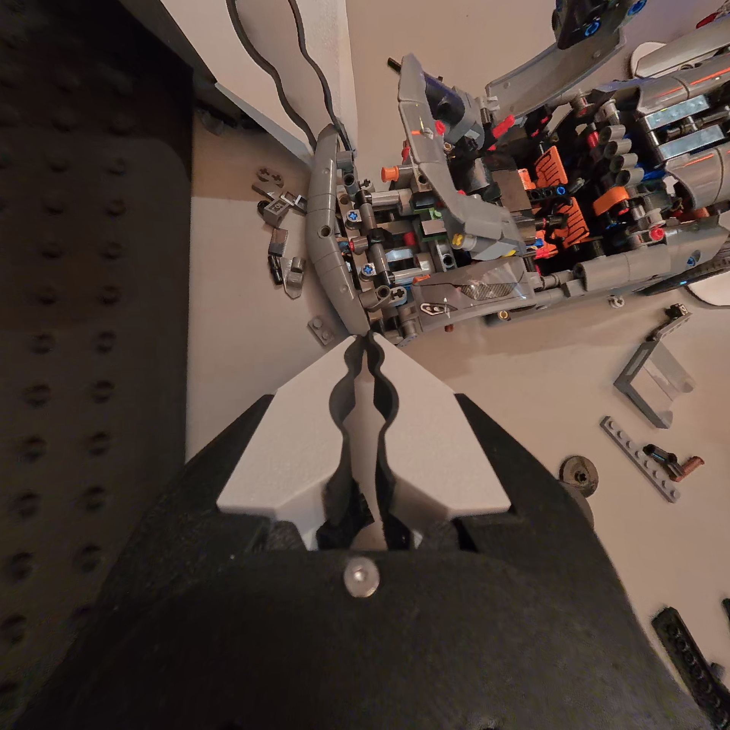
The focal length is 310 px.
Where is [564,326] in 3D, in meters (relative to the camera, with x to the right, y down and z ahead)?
(0.130, -0.025, 0.200)

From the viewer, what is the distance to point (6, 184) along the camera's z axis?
5.40 inches

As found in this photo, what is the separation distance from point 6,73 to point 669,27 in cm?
47.6

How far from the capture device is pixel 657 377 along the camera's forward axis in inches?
7.64

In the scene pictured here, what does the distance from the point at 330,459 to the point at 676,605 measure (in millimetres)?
248

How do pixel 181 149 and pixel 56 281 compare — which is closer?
pixel 56 281

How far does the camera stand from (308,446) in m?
0.08

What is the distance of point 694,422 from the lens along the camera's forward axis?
0.667 feet

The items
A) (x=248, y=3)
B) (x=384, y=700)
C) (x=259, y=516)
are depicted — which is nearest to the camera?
(x=384, y=700)

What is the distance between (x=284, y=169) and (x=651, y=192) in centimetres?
19.9

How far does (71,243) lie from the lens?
13.8 centimetres

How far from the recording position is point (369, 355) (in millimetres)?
127

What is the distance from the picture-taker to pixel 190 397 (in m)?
0.15

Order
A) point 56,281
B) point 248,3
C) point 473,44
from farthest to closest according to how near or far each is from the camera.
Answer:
point 473,44 > point 248,3 > point 56,281

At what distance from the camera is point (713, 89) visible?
0.473 feet

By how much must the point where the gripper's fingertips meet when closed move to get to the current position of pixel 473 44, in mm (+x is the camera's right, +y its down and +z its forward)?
(80, -222, 74)

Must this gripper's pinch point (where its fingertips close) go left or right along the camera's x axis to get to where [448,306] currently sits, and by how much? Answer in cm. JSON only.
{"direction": "right", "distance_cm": 3.8}

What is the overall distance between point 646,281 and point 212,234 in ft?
0.81

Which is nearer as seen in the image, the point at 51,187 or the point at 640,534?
the point at 51,187

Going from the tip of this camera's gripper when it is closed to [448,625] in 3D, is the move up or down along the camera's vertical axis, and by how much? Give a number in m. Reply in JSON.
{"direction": "down", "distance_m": 0.053}

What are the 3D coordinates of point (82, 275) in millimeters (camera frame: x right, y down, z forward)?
(-126, -40, 137)

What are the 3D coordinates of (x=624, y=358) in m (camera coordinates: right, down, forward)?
(0.172, -0.004, 0.203)

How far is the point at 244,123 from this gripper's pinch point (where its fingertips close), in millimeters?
150

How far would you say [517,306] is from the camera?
0.469 ft

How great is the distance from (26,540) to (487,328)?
0.24 m

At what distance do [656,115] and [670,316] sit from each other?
0.436ft

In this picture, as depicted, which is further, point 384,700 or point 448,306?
point 448,306
